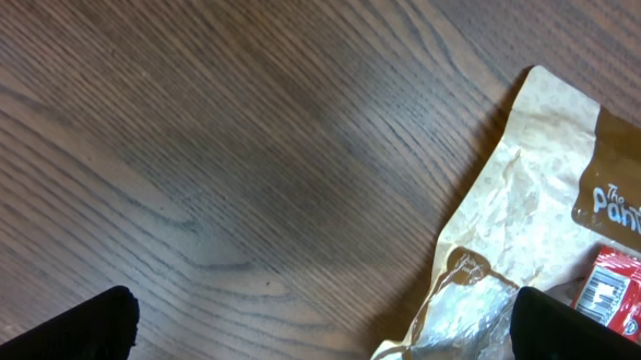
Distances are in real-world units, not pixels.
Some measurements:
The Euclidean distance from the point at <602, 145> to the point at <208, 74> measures 0.199m.
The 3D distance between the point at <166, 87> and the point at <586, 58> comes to 0.211m.
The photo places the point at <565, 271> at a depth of 0.176m.
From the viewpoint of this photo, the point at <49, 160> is 0.182m away.
